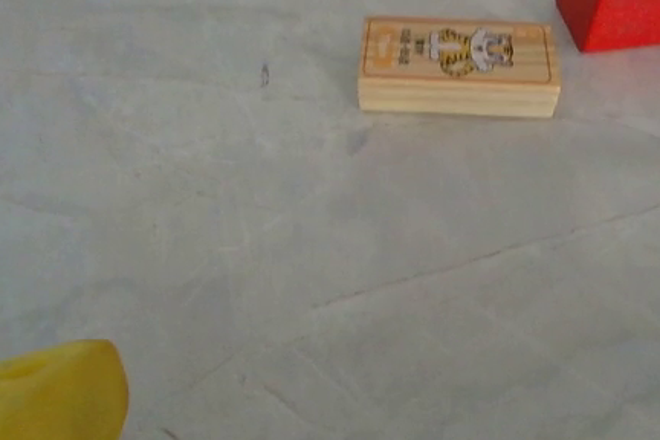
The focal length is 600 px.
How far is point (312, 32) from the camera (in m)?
0.207
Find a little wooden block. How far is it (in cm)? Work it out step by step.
Pixel: (422, 66)
Edges: (360, 62), (558, 71)
Size in the image = sqrt((558 - 360)^2 + (71 - 62)^2) = 198 px
True size: about 5.9 cm
Depth = focal length * true size / size in the image = 600 * 5.9 / 198 = 17.9 cm
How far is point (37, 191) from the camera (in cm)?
16.6
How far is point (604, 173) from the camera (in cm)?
17.3
